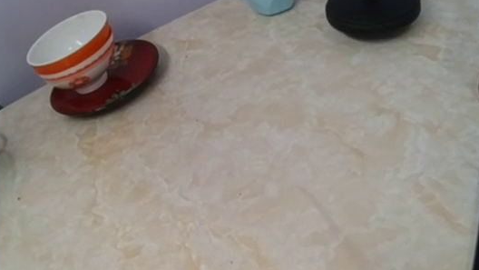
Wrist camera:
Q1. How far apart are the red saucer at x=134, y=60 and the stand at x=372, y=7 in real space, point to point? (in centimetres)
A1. about 31.9 cm

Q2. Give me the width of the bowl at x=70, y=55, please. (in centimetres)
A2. about 10.3 cm

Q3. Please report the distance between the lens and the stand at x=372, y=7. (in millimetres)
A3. about 498 mm

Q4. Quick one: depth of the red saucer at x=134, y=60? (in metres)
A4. about 0.626 m

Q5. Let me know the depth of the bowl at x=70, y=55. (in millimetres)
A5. about 526 mm

